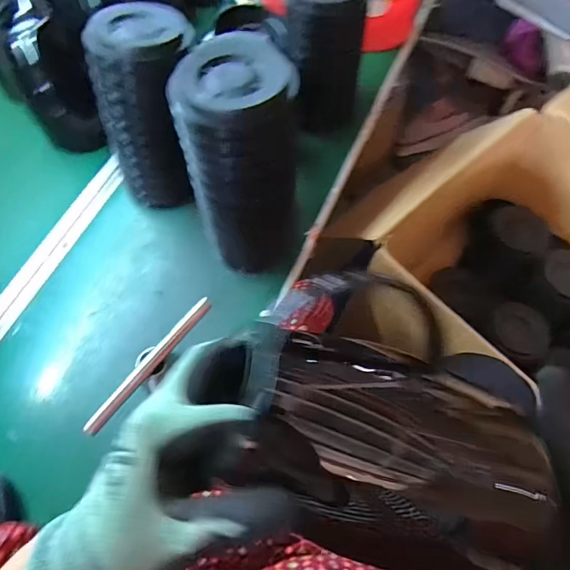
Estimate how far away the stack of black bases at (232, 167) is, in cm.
52.9
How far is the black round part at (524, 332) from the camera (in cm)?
90.0
